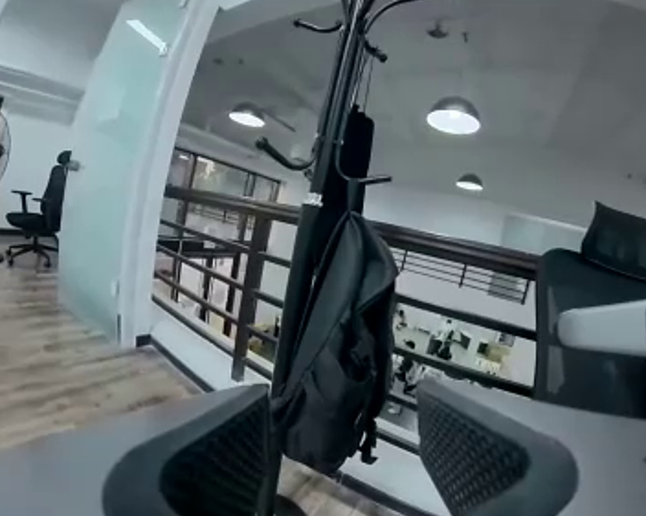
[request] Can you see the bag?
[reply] Yes.
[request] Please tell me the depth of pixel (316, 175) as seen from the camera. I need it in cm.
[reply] Relative to the camera, pixel (316, 175) sits at a depth of 50.1 centimeters.
